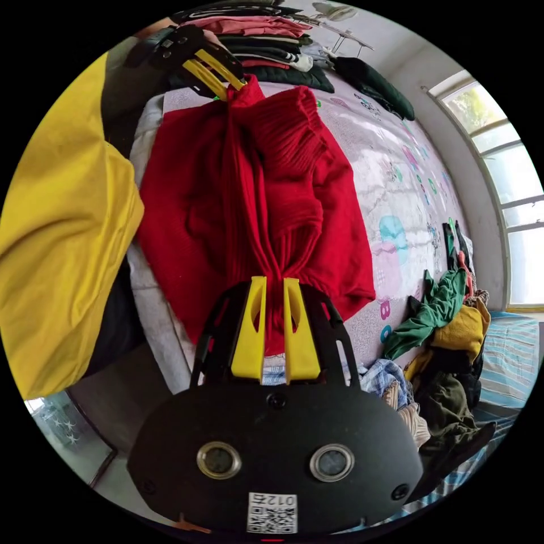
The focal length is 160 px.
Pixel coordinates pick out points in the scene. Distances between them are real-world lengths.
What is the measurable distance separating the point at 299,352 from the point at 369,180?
40.6 centimetres

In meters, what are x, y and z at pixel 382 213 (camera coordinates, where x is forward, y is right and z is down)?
(0.293, 0.258, -0.148)

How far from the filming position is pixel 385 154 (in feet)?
1.045

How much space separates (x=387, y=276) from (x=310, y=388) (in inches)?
13.49

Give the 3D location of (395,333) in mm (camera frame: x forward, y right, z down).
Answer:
(270, 271, 119)

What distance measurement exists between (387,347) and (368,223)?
267 mm

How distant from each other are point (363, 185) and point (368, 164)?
89 mm

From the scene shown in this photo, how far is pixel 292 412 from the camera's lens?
4.0cm

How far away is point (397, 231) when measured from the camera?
0.306 meters

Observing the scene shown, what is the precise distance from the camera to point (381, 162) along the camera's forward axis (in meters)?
0.307

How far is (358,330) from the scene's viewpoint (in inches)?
10.47

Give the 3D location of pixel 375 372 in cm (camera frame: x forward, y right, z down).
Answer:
(22.9, 19.9, 17.6)

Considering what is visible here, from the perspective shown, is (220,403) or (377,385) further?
(377,385)

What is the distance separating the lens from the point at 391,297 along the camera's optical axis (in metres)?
0.293

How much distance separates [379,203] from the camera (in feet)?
0.960

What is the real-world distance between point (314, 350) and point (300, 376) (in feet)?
0.047

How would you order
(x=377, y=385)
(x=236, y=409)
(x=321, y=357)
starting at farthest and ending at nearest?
1. (x=377, y=385)
2. (x=321, y=357)
3. (x=236, y=409)

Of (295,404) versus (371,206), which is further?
(371,206)

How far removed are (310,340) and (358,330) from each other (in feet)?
0.834

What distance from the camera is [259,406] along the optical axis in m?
0.043

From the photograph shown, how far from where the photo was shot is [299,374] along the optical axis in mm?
60

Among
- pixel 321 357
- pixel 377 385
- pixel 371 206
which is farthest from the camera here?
pixel 371 206
